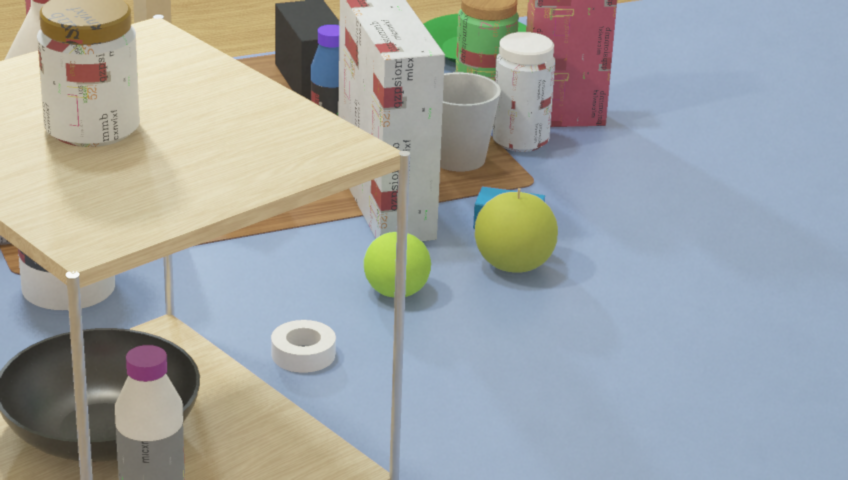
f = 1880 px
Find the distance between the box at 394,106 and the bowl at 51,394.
~44 centimetres
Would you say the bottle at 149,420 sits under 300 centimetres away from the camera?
Yes
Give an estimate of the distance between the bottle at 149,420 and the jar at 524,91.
~76 centimetres
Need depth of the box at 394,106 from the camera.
~180 centimetres
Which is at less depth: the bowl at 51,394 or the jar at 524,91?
The bowl
